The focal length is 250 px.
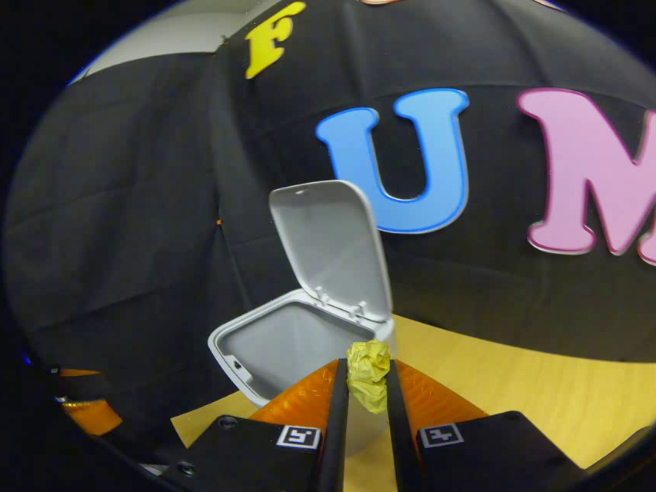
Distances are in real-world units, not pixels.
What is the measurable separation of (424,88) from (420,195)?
23.9 cm

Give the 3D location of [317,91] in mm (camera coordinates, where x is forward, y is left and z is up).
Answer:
(485, 40, 428)

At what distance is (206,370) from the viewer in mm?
762

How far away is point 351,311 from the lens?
0.295 meters

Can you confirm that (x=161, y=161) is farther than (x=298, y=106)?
Yes

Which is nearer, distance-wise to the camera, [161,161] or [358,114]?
[358,114]

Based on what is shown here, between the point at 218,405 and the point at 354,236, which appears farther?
the point at 218,405

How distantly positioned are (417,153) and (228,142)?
1.526ft

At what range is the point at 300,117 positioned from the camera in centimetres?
55.5

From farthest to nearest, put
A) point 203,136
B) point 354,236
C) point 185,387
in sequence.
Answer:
point 185,387 > point 203,136 > point 354,236

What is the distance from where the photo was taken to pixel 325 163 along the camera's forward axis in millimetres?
553

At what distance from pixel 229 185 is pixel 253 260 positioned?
22.8 cm

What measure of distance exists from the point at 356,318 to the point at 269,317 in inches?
5.38

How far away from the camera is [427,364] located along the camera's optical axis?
45.5 cm

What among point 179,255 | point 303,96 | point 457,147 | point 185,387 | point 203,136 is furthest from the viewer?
point 185,387

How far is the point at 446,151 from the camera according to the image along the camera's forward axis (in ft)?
1.166

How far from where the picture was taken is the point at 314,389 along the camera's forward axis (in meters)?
0.101

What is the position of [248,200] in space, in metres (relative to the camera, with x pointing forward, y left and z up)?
(0.562, 0.194, 0.126)

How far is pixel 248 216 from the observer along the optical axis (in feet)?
1.876

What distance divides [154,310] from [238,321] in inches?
25.34

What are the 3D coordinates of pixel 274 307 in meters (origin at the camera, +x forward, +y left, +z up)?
(0.342, 0.080, -0.100)

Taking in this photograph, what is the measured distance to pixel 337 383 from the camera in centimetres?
10.6

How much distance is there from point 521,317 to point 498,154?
35.6cm
